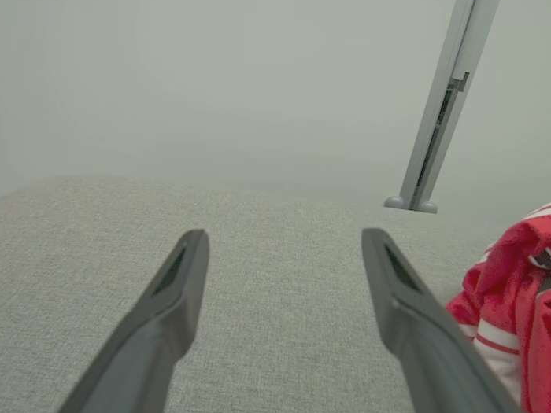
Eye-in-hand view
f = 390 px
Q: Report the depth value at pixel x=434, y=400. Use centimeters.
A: approx. 6.2 cm
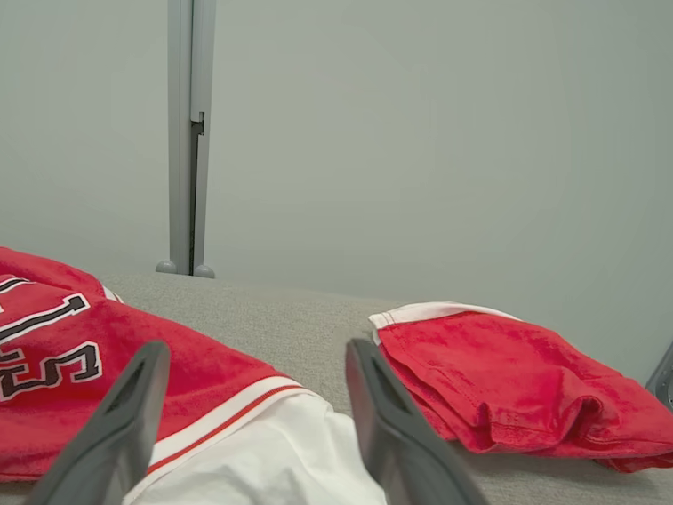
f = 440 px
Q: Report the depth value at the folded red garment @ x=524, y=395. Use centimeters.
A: approx. 29.5 cm
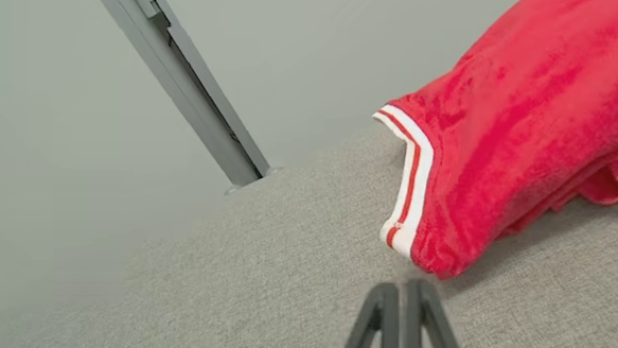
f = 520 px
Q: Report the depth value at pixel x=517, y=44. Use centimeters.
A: approx. 27.9 cm
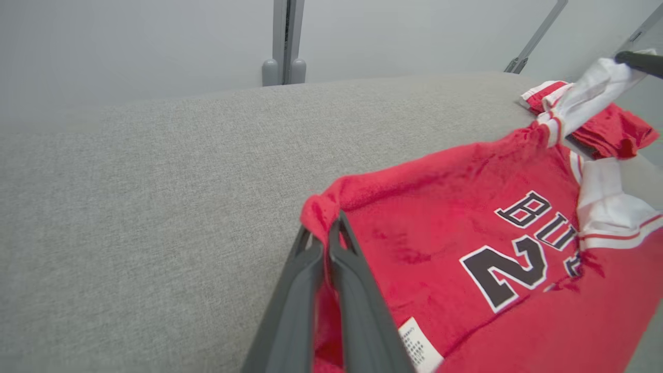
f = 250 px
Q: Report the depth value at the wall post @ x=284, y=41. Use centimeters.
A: approx. 58.4 cm
